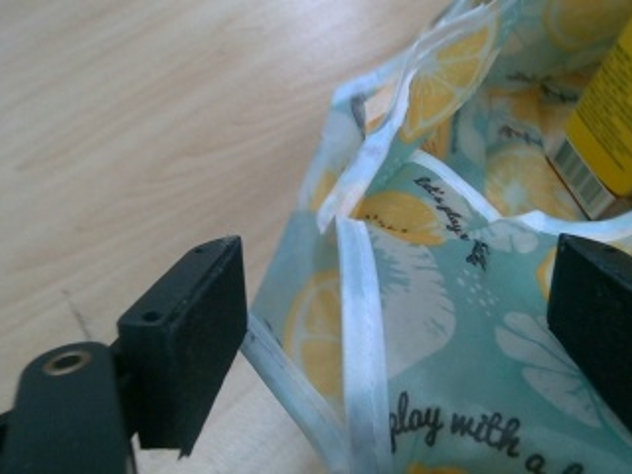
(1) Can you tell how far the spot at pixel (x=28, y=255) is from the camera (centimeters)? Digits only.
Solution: 21.4
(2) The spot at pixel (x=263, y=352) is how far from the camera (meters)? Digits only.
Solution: 0.093
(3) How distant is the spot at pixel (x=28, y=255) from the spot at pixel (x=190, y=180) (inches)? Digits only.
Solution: 3.2
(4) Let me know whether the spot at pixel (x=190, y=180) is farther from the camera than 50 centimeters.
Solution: nope
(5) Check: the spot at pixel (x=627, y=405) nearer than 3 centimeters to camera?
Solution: nope
